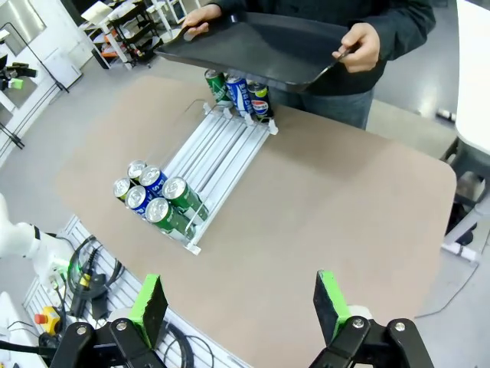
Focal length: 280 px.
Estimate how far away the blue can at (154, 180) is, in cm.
57.3
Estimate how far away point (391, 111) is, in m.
1.733
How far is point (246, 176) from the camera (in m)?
0.669
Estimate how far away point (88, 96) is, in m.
2.927
